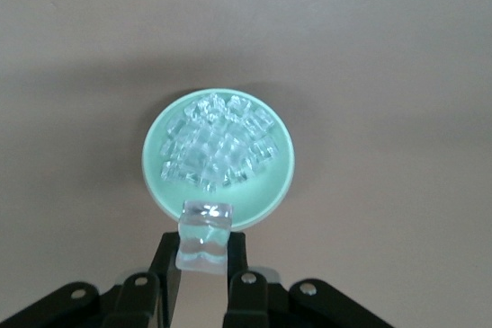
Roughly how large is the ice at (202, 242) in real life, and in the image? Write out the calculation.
Real size ~ 3.2 cm
Edge pixels: (199, 271), (207, 201)
Size in pixels = sqrt((207 - 199)**2 + (271 - 201)**2) = 70 px
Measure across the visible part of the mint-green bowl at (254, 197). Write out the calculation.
Real size ~ 13.4 cm
Edge pixels: (144, 145), (293, 169)
Size in pixels = sqrt((293 - 144)**2 + (169 - 145)**2) = 151 px
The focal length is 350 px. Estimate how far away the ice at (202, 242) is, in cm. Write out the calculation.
Distance from the camera = focal length * real size / size in pixels = 350 * 3.2 / 70 = 16.0 cm
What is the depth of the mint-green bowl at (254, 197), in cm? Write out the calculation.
Distance from the camera = focal length * real size / size in pixels = 350 * 13.4 / 151 = 31.1 cm
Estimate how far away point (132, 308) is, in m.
0.099
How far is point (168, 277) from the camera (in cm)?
12.7
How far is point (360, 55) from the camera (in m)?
0.336
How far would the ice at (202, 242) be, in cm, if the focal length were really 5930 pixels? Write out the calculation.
Distance from the camera = focal length * real size / size in pixels = 5930 * 3.2 / 70 = 271.1 cm
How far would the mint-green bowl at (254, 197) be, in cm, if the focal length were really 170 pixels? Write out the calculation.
Distance from the camera = focal length * real size / size in pixels = 170 * 13.4 / 151 = 15.1 cm
